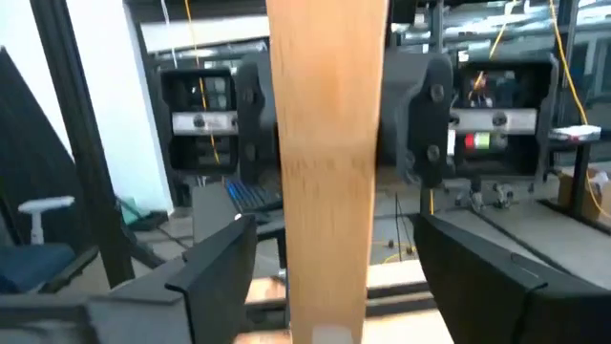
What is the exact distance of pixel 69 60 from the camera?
46.1 centimetres

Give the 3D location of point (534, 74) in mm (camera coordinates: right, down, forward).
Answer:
(99, -43, 135)

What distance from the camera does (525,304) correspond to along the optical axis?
5.9 centimetres

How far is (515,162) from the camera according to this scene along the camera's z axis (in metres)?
0.14

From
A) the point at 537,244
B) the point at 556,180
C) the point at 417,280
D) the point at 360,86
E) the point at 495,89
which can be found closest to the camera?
the point at 360,86

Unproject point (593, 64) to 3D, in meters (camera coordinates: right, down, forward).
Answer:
(3.245, -1.232, 3.515)

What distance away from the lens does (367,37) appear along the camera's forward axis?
0.224 feet

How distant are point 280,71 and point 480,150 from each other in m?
0.12

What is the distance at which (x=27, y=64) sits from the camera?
2.66 metres

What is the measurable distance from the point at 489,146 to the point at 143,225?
3.90 metres

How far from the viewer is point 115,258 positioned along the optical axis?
0.56 m

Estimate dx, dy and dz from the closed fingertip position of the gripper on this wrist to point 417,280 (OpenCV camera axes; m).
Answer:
(0.244, 0.242, 0.627)

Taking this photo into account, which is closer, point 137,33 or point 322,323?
point 322,323

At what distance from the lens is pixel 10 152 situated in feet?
7.20

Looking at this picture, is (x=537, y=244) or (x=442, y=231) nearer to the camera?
(x=442, y=231)

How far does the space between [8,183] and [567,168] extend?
495.2 cm

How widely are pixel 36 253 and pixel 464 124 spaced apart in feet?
8.20

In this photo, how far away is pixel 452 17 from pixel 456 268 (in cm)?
416.4

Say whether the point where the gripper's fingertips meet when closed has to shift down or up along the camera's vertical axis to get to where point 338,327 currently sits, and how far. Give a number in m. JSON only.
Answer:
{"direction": "down", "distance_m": 0.031}

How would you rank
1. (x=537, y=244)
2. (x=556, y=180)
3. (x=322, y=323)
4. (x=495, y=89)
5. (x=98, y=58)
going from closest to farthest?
1. (x=322, y=323)
2. (x=495, y=89)
3. (x=537, y=244)
4. (x=98, y=58)
5. (x=556, y=180)

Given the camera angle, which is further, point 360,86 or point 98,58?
point 98,58

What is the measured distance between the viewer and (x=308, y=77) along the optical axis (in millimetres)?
73

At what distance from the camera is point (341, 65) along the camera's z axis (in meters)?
0.07

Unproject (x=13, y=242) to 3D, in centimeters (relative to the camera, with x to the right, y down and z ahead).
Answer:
(-196.4, 46.6, 201.1)

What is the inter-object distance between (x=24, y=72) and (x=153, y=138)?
117.5cm

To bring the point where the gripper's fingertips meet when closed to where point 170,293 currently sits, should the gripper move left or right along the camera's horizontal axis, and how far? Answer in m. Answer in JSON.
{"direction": "left", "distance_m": 0.036}

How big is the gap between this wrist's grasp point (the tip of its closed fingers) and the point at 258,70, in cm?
7.0
